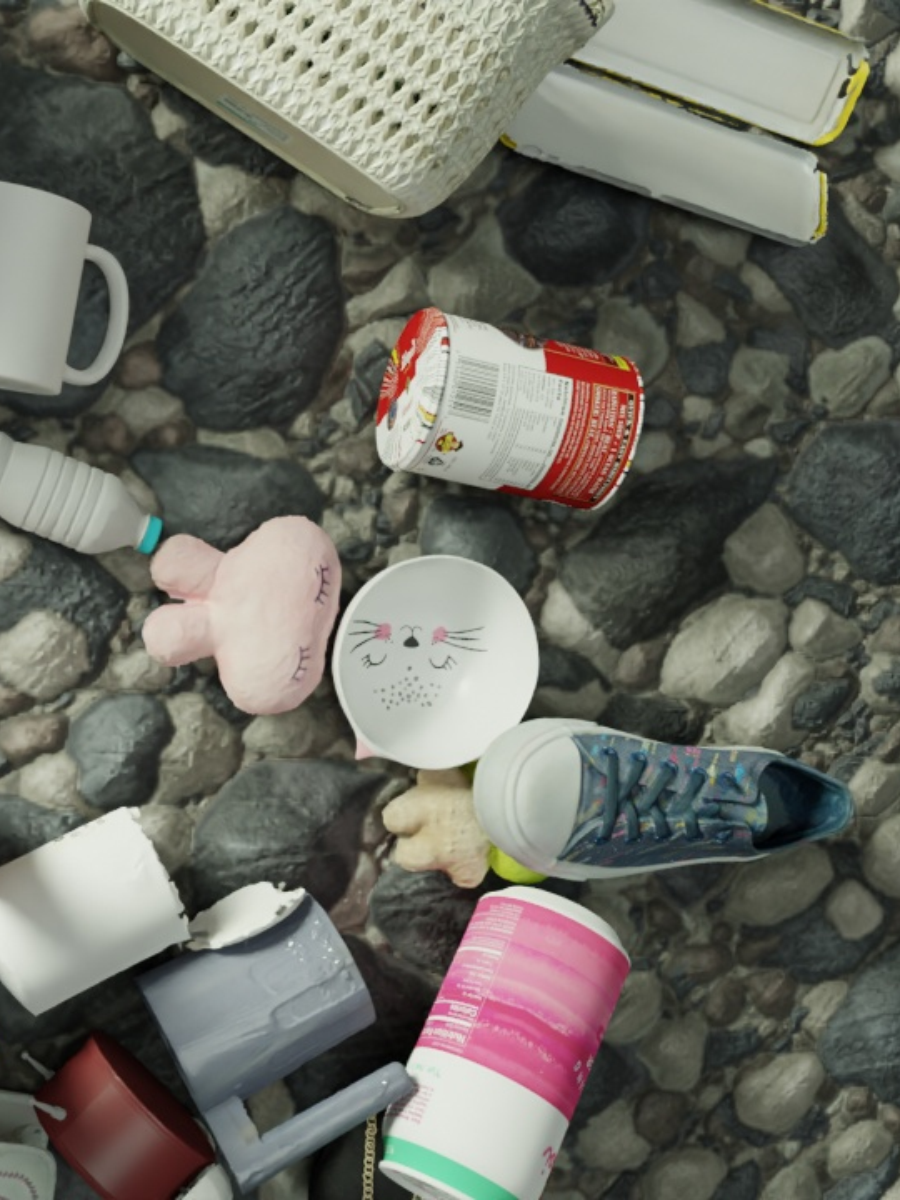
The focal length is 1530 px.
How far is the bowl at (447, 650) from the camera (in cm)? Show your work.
Edges: (434, 554), (434, 770)
True size ≈ 11.8 cm
Size in pixels = 770 - 554 = 216 px
Distance from the camera = focal length * true size / size in pixels = 1530 * 11.8 / 216 = 83.6 cm
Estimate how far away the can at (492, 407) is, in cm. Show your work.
Edges: (382, 380), (637, 444)
True size ≈ 14.1 cm
Size in pixels = sqrt((637 - 382)^2 + (444 - 380)^2) = 263 px
Distance from the camera = focal length * true size / size in pixels = 1530 * 14.1 / 263 = 82.0 cm
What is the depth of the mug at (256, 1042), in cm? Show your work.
Edges: (190, 951), (291, 1166)
True size ≈ 12.5 cm
Size in pixels = sqrt((291 - 190)^2 + (1166 - 951)^2) = 238 px
Distance from the camera = focal length * true size / size in pixels = 1530 * 12.5 / 238 = 80.4 cm
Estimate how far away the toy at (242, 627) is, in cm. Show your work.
Edges: (142, 626), (336, 625)
True size ≈ 10.3 cm
Size in pixels = sqrt((336 - 142)^2 + (626 - 625)^2) = 194 px
Distance from the camera = focal length * true size / size in pixels = 1530 * 10.3 / 194 = 81.2 cm
